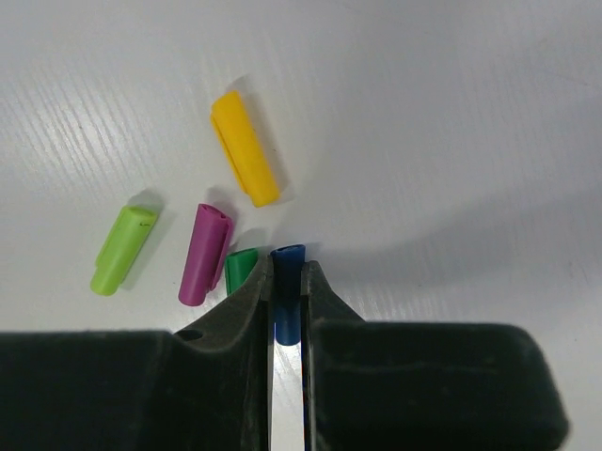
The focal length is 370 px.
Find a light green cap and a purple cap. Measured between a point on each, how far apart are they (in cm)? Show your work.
Light green cap: pixel (122, 249), depth ≈ 14.7 cm
Purple cap: pixel (204, 254), depth ≈ 14.4 cm
Difference in the image plane ≈ 3.4 cm
Depth difference = 14.7 − 14.4 = 0.3 cm
Distance = √(difference in the image plane² + depth difference²) = √(3.4² + 0.3²) = 3.4 cm
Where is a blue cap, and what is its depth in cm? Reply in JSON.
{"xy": [286, 301], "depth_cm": 14.3}
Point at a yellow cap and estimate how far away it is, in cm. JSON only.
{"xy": [245, 148], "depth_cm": 13.3}
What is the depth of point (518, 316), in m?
0.148
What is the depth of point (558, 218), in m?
0.138
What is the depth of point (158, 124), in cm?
14.1
